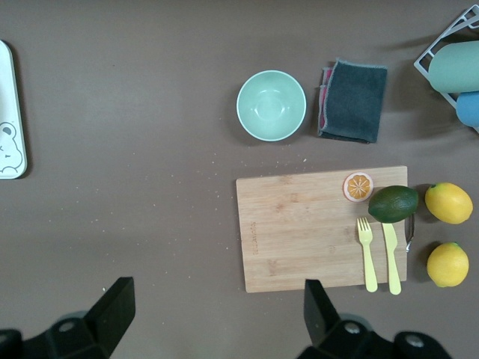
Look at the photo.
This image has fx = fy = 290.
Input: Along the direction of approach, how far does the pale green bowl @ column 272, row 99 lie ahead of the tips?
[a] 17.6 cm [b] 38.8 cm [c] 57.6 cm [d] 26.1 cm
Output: b
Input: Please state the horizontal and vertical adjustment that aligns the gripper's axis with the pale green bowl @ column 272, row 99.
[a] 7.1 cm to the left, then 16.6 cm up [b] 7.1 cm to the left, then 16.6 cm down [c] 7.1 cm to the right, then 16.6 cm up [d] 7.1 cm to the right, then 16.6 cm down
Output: c
